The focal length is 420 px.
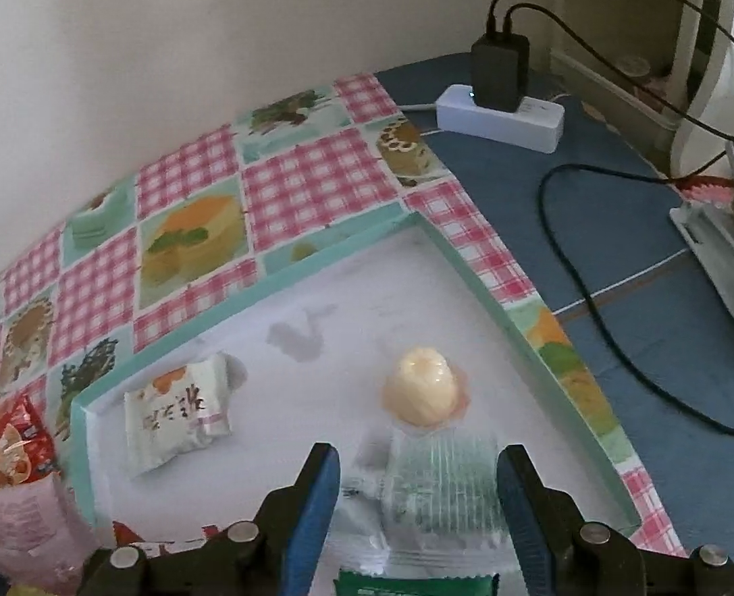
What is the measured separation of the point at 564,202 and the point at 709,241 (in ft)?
0.40

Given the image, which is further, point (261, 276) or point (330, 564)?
point (261, 276)

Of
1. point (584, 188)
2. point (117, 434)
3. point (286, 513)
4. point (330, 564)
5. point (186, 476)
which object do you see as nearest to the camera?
point (286, 513)

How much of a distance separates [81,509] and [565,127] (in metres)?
0.50

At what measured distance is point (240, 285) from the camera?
303 mm

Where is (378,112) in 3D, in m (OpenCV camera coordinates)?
(0.008, -0.190, 0.396)

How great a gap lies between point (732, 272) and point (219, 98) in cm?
53.2

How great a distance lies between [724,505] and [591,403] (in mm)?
106

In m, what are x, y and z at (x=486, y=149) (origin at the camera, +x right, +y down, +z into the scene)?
(0.102, -0.133, 0.341)

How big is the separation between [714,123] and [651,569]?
0.35m

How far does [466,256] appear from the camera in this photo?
0.28m

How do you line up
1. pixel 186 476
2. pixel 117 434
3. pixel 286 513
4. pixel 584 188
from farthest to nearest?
pixel 584 188
pixel 117 434
pixel 186 476
pixel 286 513

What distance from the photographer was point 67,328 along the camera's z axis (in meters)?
0.33

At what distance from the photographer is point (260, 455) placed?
0.22 meters

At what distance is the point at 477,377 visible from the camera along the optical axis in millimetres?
223

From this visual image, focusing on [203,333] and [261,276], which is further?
[261,276]

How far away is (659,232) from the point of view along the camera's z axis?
0.26 m

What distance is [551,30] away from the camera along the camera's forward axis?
430mm

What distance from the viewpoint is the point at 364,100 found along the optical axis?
0.41 m

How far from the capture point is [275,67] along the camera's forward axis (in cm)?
42.6

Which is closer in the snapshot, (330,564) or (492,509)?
(492,509)

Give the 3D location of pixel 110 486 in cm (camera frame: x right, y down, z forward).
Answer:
(-18.5, 12.4, 22.9)

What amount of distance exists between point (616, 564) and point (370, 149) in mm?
365
